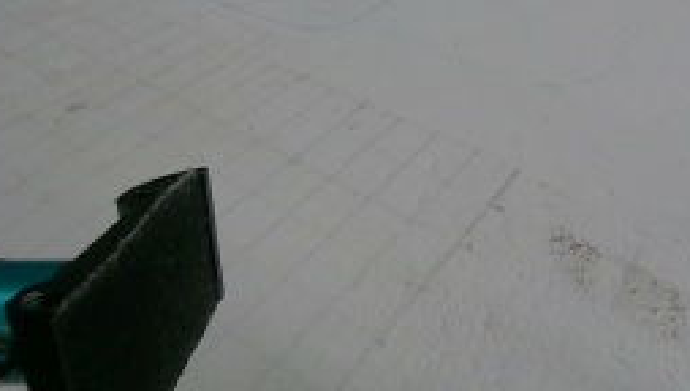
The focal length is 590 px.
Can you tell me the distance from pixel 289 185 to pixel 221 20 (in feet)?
0.478

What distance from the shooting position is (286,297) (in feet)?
0.644

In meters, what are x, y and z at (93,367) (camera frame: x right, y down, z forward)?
(-0.027, 0.019, 0.067)

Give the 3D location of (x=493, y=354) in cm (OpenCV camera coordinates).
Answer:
(4.5, 4.8, 17.6)

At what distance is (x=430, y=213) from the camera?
0.219 metres

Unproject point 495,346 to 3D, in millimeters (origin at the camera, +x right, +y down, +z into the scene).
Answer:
(46, 46, 178)

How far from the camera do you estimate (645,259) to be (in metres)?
0.196

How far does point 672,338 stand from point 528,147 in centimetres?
9.7

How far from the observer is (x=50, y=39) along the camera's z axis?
0.329 meters

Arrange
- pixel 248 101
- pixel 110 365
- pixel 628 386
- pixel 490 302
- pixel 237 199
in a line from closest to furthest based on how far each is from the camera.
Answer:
pixel 110 365
pixel 628 386
pixel 490 302
pixel 237 199
pixel 248 101

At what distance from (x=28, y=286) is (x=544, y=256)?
16.7 cm

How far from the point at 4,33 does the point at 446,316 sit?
29.0 centimetres

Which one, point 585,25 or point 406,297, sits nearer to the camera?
point 406,297

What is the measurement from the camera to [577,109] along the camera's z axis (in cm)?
25.9

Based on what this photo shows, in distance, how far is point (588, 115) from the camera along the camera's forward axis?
0.838 ft

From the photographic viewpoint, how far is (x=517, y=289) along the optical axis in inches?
7.54

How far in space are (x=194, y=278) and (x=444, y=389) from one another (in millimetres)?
102

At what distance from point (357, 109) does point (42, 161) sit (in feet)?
0.433

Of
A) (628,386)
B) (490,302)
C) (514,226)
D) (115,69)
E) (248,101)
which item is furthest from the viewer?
(115,69)

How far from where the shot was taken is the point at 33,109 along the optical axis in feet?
0.922

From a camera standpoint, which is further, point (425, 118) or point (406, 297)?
point (425, 118)

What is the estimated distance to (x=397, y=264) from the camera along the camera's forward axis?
20.2 centimetres

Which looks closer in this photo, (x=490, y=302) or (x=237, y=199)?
(x=490, y=302)
